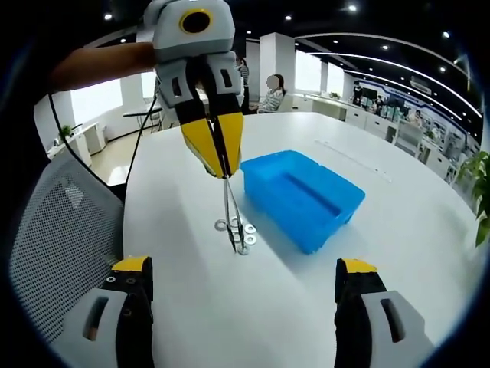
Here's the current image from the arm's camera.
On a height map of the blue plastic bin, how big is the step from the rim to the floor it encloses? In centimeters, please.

5.0

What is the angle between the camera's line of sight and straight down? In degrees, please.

55

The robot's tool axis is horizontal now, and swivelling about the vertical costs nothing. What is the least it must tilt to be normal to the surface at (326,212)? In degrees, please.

87

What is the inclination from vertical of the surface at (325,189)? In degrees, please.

9

